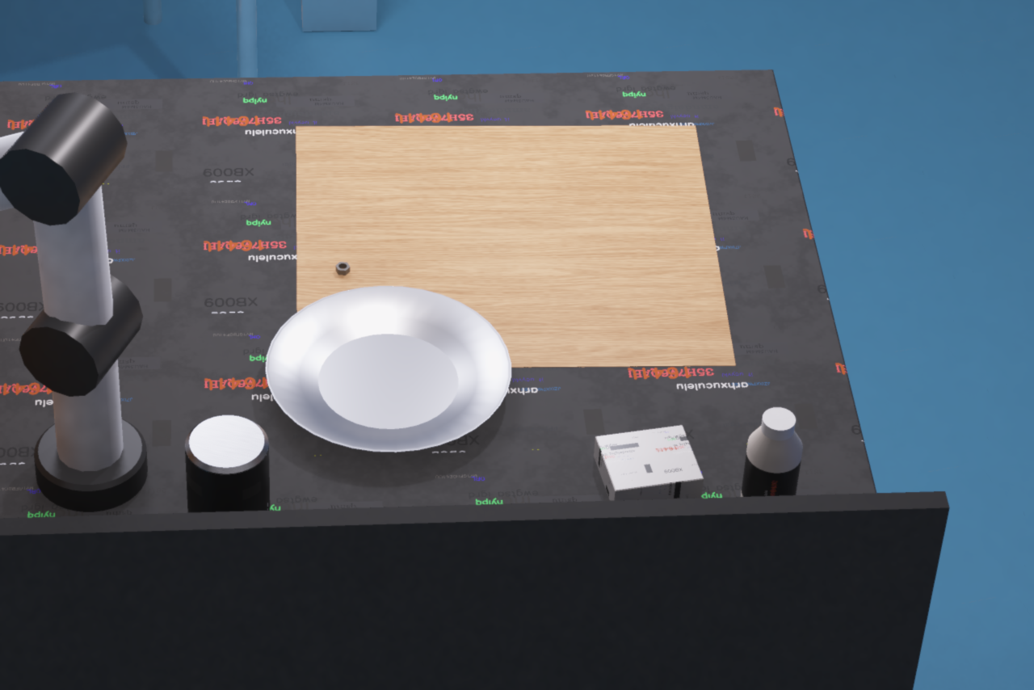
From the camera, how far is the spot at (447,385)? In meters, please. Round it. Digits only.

2.8

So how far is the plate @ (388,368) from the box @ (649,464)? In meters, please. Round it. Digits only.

0.3

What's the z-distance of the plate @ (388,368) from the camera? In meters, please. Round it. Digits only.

2.8

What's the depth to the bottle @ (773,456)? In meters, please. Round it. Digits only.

2.7

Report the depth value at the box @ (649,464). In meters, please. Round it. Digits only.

2.7

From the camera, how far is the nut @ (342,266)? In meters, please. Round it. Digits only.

2.9

